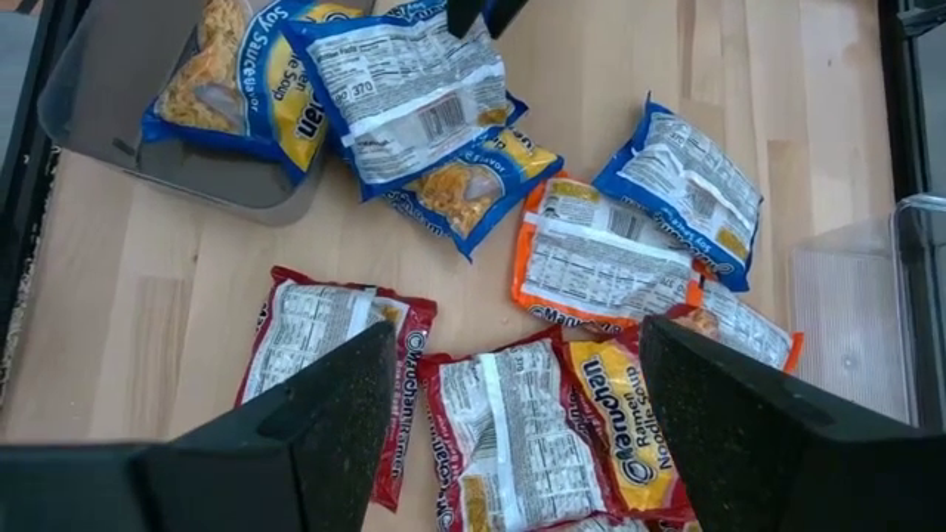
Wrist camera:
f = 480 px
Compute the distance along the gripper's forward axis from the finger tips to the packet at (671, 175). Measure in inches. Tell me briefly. Roughly 10.7 in ahead of the tips.
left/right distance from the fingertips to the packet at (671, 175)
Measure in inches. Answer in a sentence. My estimate is 5.7 in to the right.
